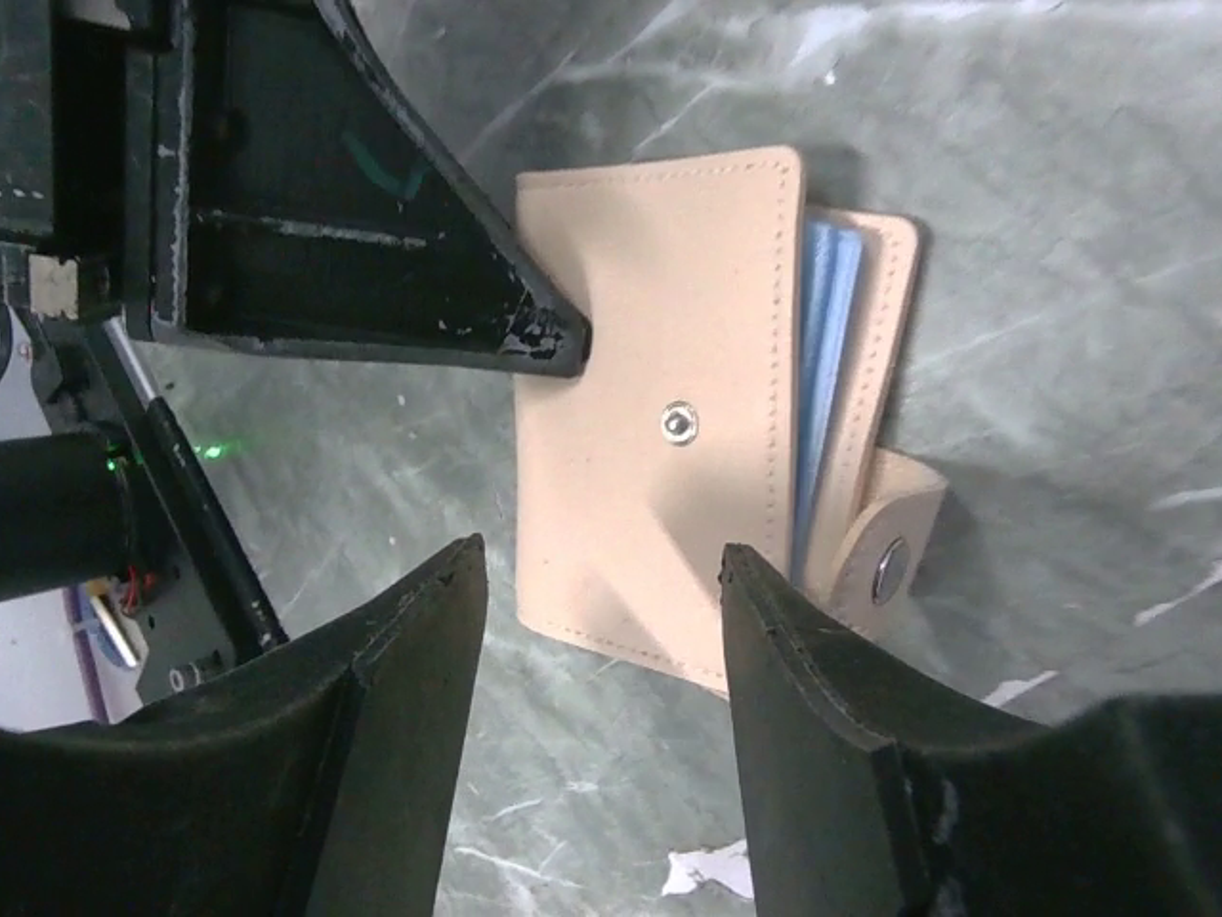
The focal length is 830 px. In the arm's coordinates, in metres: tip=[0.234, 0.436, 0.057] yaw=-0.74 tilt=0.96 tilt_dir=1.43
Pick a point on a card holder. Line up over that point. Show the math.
Card holder: pixel (665, 239)
Where the gripper would land: (687, 532)
Gap right in the picture ≈ -0.005 m
Gap up in the picture ≈ 0.059 m
Picture right, in the arm's axes = (cos(yaw), sin(yaw)) = (cos(-0.74), sin(-0.74)) = (0.738, -0.674)
Picture up, in the arm's axes = (-sin(yaw), cos(yaw)) = (0.674, 0.738)
Move = gap right · picture right + gap up · picture up = -0.005 · (0.738, -0.674) + 0.059 · (0.674, 0.738) = (0.036, 0.047) m
New position = tip + move = (0.234, 0.436) + (0.036, 0.047) = (0.270, 0.483) m
Length of the move = √(0.036² + 0.047²) = 0.059 m
Lined up before moving (within 0.02 m)? 0.059 ≥ 0.02, so no
